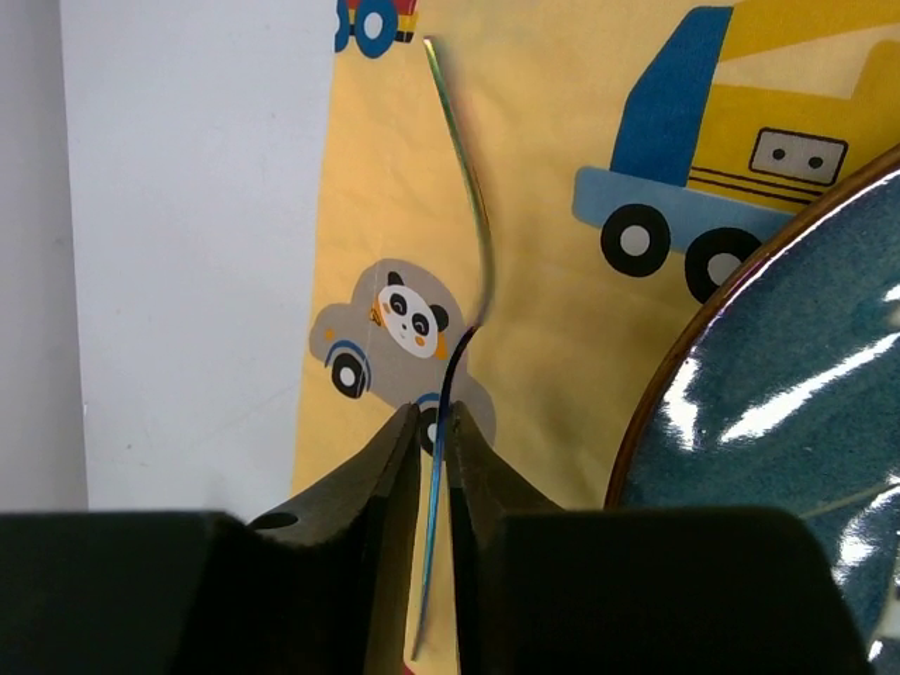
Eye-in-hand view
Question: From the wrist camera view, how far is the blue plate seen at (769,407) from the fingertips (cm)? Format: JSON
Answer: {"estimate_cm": 7.9}

